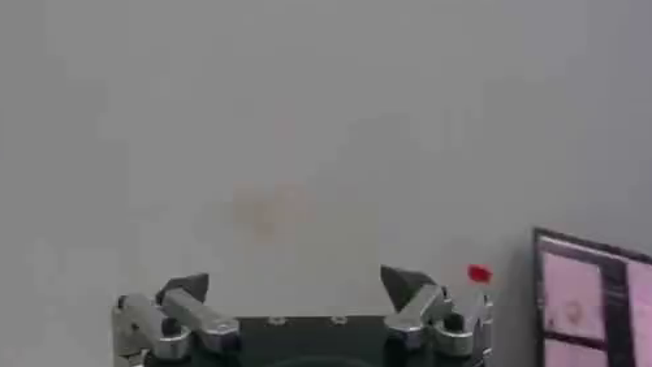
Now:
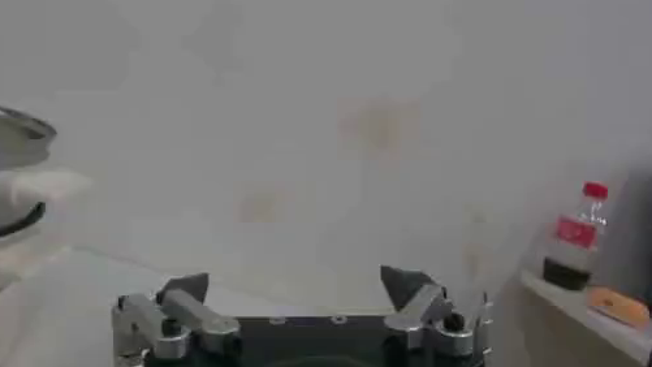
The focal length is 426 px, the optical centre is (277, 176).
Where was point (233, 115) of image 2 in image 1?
[99, 208]
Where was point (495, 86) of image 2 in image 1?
[375, 170]
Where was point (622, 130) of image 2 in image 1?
[501, 209]
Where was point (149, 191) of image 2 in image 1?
[1, 297]
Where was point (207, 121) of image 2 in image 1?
[70, 216]
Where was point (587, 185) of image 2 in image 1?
[471, 268]
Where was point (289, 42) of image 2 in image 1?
[159, 130]
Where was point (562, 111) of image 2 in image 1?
[443, 192]
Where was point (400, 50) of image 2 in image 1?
[276, 136]
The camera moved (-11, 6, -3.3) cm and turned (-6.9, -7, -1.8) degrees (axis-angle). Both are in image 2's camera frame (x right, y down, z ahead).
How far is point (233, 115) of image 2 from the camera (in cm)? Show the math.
In image 1: (99, 208)
Lens distortion: small
Corrected for the turn = (99, 208) rotated by (6.9, 7, 1.8) degrees = (158, 152)
Shift in x = 158 - 233 = -75 px
Pixels from centre = 158 - 277 = -119 px
Depth = (focal length * move right - pixels from centre * move ahead) / shift = (426 * (-11) - (-119) * (-3.3)) / (-75) = (-4686 - 392.7) / (-75) = -5078.7 / (-75) = 67.7 cm
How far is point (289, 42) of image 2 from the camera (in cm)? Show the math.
In image 1: (159, 130)
Lens distortion: small
Corrected for the turn = (159, 130) rotated by (6.9, 7, 1.8) degrees = (214, 76)
Shift in x = 214 - 289 = -75 px
Pixels from centre = 214 - 277 = -63 px
Depth = (focal length * move right - pixels from centre * move ahead) / shift = (426 * (-11) - (-63) * (-3.3)) / (-75) = (-4686 - 207.9) / (-75) = -4893.9 / (-75) = 65.3 cm
